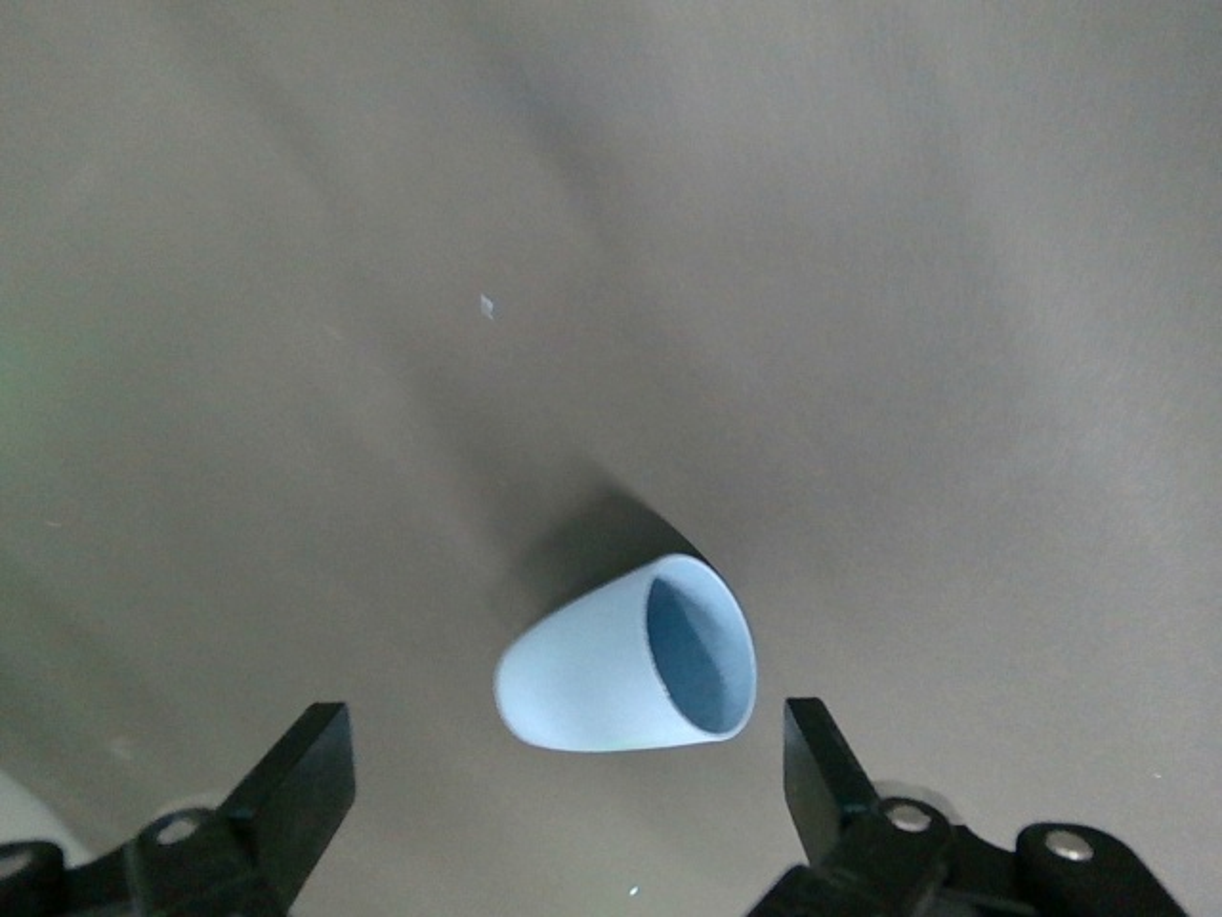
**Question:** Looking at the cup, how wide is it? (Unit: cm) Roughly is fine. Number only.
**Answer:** 7

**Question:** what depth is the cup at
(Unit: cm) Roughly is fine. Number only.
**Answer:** 29

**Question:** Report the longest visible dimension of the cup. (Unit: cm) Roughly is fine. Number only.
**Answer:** 12

